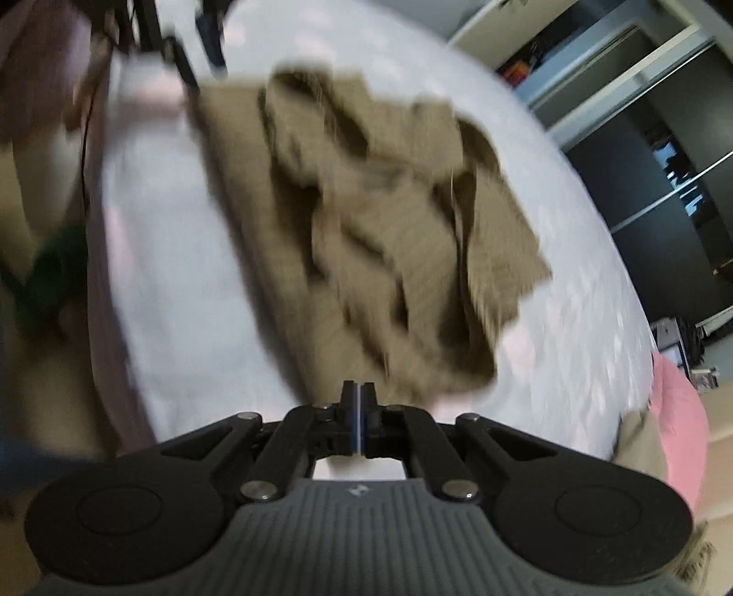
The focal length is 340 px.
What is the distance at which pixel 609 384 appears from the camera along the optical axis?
0.546 m

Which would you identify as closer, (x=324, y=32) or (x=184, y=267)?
(x=184, y=267)

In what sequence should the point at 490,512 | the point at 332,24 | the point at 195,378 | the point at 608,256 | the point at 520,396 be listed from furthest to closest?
the point at 608,256
the point at 332,24
the point at 520,396
the point at 195,378
the point at 490,512

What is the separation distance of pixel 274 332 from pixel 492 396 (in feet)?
0.745

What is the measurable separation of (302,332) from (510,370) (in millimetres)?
260

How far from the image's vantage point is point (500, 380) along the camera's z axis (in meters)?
0.341

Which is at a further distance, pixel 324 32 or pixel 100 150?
pixel 324 32

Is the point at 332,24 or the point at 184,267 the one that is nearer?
the point at 184,267

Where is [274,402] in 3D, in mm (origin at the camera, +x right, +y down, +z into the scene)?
(-53, 55, 202)

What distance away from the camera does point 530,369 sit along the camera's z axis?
38.4cm

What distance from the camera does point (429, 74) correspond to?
24.38 inches

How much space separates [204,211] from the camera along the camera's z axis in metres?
0.221

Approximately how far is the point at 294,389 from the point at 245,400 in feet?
0.106

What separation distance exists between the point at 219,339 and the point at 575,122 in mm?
2467

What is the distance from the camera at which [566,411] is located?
407 millimetres

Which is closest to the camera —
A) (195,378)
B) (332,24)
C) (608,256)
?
(195,378)

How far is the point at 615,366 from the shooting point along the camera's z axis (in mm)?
606

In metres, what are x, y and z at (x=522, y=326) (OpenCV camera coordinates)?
(0.205, 0.017, 0.406)

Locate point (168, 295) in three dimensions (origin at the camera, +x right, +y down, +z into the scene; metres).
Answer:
(-0.118, -0.011, 0.189)

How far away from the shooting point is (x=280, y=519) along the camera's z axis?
0.048 m

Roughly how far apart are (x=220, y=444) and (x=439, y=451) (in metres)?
0.050

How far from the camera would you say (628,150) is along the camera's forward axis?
1465 mm

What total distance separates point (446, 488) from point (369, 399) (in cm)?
6.1
